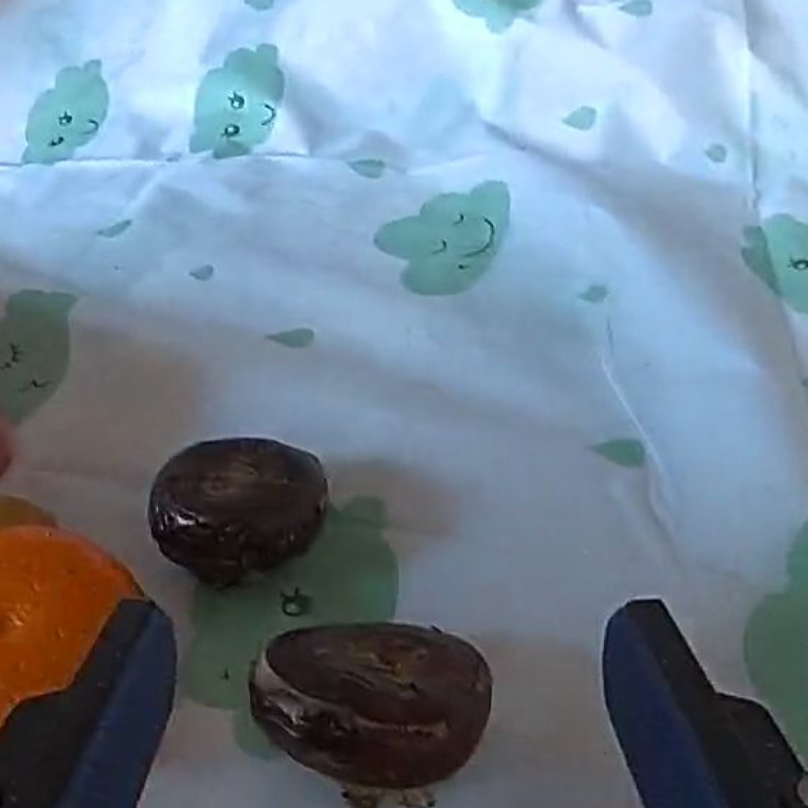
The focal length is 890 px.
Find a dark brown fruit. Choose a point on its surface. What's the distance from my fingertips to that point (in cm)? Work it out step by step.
Where the fingertips would meet: pixel (392, 631), depth ≈ 12.9 cm
Dark brown fruit: pixel (233, 503), depth ≈ 17.8 cm
Forward = object depth - fingertip depth = 17.8 - 12.9 = 4.9 cm
Right of the fingertips ≈ -3.2 cm
Down from the fingertips ≈ -1.3 cm
Straight-line distance = √(forward² + right² + down²) = √(4.9² + (-3.2)² + (-1.3)²) = 6.0 cm
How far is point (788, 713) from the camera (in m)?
0.147
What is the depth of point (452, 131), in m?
0.352
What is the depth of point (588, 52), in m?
0.332
